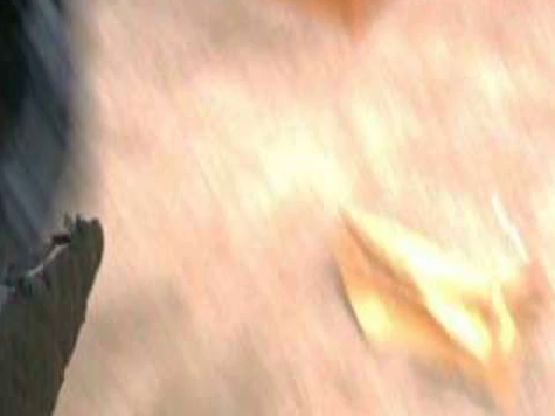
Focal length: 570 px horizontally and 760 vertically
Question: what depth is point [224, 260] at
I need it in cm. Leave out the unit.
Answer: 59.0

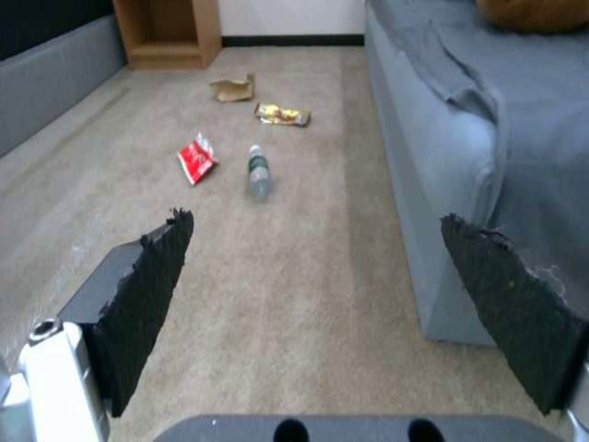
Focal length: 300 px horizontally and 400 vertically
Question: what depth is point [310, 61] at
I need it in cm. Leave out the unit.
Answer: 152.6

